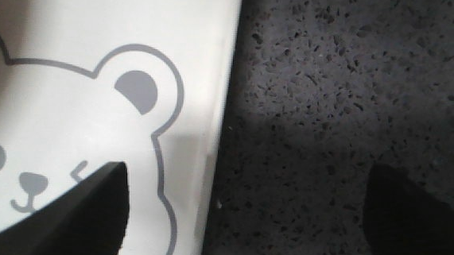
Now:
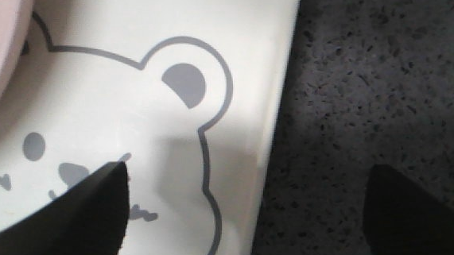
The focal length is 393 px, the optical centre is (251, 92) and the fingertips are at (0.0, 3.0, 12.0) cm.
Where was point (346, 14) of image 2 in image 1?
[292, 16]
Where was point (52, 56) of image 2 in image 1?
[9, 69]
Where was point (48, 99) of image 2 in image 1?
[9, 110]
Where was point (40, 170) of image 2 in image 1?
[1, 180]
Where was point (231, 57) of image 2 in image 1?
[181, 62]
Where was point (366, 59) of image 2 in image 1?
[313, 59]
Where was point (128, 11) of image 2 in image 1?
[81, 21]
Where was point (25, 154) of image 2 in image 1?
out of view
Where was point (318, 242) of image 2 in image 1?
[272, 241]
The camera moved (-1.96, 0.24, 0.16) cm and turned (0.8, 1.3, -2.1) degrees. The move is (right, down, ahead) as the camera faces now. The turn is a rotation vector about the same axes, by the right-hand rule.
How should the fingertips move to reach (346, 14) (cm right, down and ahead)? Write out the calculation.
In image 1: (292, 16)
Lens distortion: small
With the camera's turn undone = (292, 16) rotated by (-0.8, -1.3, 2.1) degrees = (286, 23)
Disparity in x = 286 − 346 = -60 px
Pixels from centre = 286 − 251 = 35 px
Depth = (focal length × move right − pixels from centre × move ahead) ÷ disparity = (393 × (-1.96) − 35 × 0.16) ÷ (-60) = (-770.28 − 5.6) ÷ (-60) = -775.88 ÷ (-60) = 12.9 cm
Right of the camera = (x − centre x) × depth ÷ focal length = (346 − 251) × 12.9 ÷ 393 = 3.1 cm
Down from the camera = (y − centre y) × depth ÷ focal length = (14 − 92) × 12.9 ÷ 393 = -2.6 cm
From the fingertips = (right, down, depth) − fingertips = (3.1, -2.6, 12.9) − (0.0, 3.0, 12.0) = (3.1, -5.6, 0.9) cm
Is that point where the fingertips would close? no
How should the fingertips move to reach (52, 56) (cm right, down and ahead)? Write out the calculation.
In image 1: (9, 69)
Lens distortion: small
With the camera's turn undone = (9, 69) rotated by (-0.8, -1.3, 2.1) degrees = (-2, 65)
Disparity in x = -2 − 52 = -54 px
Pixels from centre = -2 − 251 = -253 px
Depth = (focal length × move right − pixels from centre × move ahead) ÷ disparity = (393 × (-1.96) − (-253) × 0.16) ÷ (-54) = (-770.28 − (-40.48)) ÷ (-54) = -729.8 ÷ (-54) = 13.5 cm
Right of the camera = (x − centre x) × depth ÷ focal length = (52 − 251) × 13.5 ÷ 393 = -6.8 cm
Down from the camera = (y − centre y) × depth ÷ focal length = (56 − 92) × 13.5 ÷ 393 = -1.2 cm
From the fingertips = (right, down, depth) − fingertips = (-6.8, -1.2, 13.5) − (0.0, 3.0, 12.0) = (-6.8, -4.2, 1.5) cm
Is that point where the fingertips would close? no
